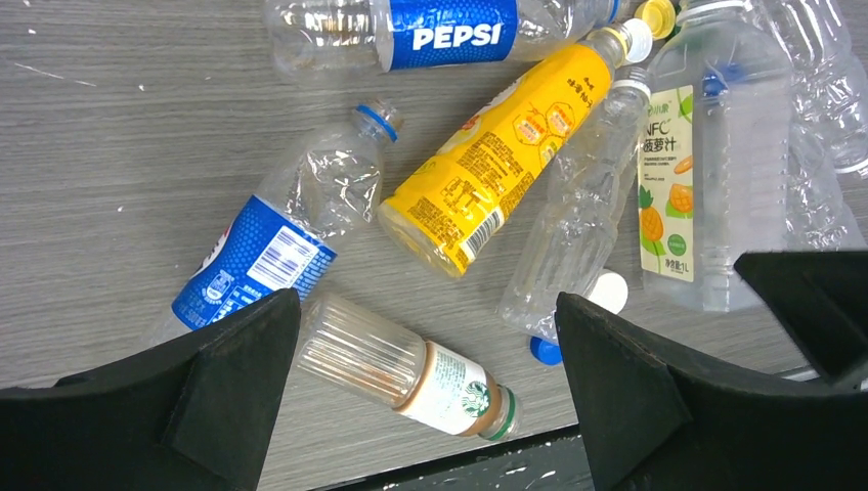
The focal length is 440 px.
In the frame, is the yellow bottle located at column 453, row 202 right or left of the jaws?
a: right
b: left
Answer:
a: right
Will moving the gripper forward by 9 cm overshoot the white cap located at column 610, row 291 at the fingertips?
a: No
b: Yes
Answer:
a: No
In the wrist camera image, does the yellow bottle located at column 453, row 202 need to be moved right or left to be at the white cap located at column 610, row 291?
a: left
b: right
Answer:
b: right
